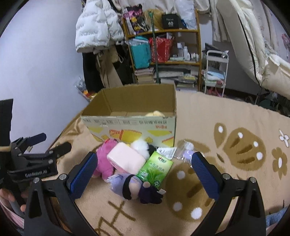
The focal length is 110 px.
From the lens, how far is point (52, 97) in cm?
84.4

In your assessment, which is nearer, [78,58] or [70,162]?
[70,162]

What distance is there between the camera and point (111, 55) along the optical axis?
0.99 m

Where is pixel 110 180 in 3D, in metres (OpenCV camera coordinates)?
(-0.067, 0.117, 0.191)

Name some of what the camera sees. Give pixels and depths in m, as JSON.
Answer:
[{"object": "glossy green plastic packet", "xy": [154, 168], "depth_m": 0.221}, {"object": "nappy carpet", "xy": [226, 116], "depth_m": 0.330}]

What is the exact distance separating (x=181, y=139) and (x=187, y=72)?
0.96 meters

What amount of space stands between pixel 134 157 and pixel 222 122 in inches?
12.02

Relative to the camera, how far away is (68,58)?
34.36 inches

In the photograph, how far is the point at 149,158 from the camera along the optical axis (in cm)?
25.4

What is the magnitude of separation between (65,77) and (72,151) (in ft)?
3.34

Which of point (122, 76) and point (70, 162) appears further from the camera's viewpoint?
point (122, 76)

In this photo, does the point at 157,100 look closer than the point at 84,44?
Yes

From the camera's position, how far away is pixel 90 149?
324mm

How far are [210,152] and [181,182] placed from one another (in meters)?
0.11

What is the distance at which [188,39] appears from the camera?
91.0 cm

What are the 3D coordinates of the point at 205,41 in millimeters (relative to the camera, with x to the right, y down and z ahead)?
(668, -867, 856)

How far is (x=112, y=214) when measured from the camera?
0.18 m

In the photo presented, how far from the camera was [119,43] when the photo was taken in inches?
33.46
